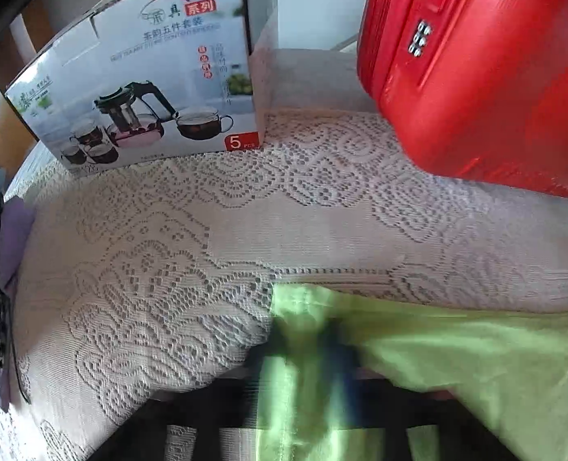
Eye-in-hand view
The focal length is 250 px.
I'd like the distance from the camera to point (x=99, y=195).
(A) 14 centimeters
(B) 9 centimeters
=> (A) 14 centimeters
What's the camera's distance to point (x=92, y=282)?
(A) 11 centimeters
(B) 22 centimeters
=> (A) 11 centimeters
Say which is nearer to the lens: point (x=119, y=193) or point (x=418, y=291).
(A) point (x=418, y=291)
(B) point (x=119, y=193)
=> (A) point (x=418, y=291)
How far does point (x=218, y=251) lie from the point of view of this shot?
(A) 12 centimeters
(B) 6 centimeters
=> (A) 12 centimeters
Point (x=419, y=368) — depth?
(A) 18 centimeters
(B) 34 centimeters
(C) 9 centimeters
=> (C) 9 centimeters
